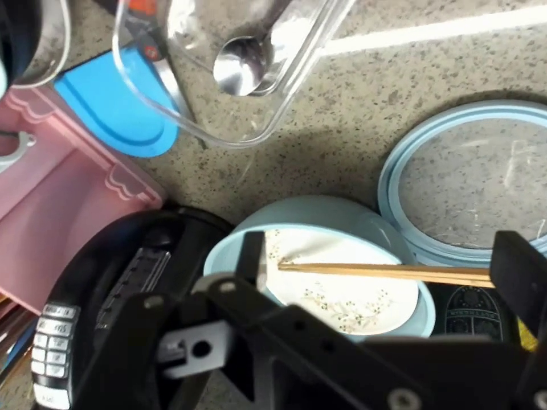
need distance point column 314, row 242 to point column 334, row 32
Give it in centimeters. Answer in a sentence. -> The straight-line distance between point column 314, row 242 and point column 334, row 32 is 21.5 cm.
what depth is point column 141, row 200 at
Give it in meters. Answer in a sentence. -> Relative to the camera, point column 141, row 200 sits at a depth of 0.474 m.
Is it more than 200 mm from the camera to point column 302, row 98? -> Yep.
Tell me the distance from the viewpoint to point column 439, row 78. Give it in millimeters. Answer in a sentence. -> In this image, the depth of point column 439, row 78 is roughly 307 mm.
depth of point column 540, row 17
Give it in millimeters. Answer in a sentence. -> In this image, the depth of point column 540, row 17 is roughly 261 mm.
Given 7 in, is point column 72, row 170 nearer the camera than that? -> Nope.
